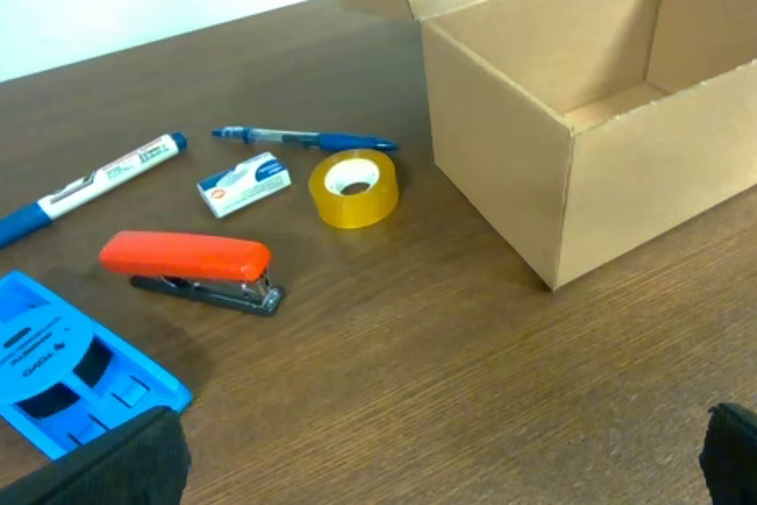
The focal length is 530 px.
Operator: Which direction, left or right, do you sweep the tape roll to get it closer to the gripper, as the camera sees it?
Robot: right
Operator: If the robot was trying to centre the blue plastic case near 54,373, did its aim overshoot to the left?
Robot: no
